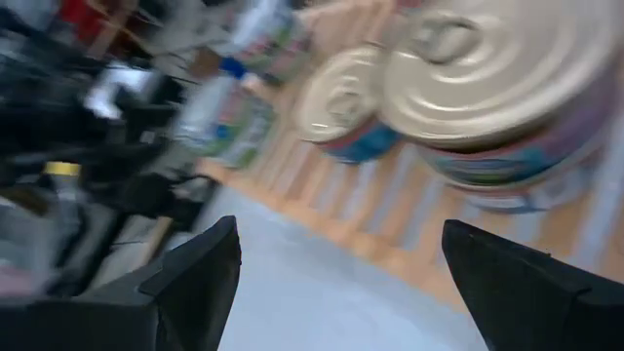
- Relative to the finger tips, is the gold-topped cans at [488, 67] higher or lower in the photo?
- higher
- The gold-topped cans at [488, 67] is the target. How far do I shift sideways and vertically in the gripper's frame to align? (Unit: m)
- 0.052 m right, 0.053 m up
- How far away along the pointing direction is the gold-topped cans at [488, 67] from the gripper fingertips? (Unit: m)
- 0.023 m
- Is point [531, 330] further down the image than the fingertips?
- yes
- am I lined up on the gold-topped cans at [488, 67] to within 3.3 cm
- no
